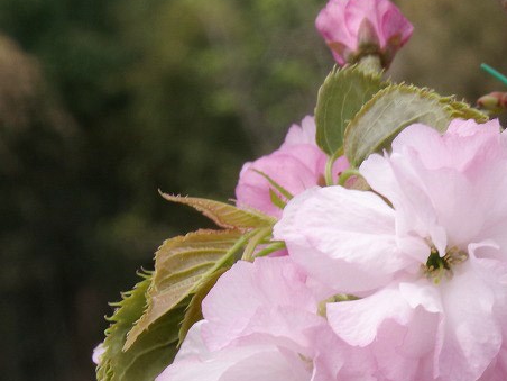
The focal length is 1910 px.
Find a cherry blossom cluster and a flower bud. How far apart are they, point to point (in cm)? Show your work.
Cherry blossom cluster: at (468, 371), depth ≈ 28.0 cm
Flower bud: at (362, 27), depth ≈ 37.9 cm
Difference in the image plane ≈ 7.1 cm
Depth difference = 37.9 − 28.0 = 9.9 cm
Total distance = √(difference in the image plane² + depth difference²) = √(7.1² + 9.9²) = 12.2 cm
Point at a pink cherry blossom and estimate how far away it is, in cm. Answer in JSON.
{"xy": [448, 262], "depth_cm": 29.3}
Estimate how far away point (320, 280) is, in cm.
28.8
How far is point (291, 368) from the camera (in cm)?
29.0
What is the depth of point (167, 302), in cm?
30.8
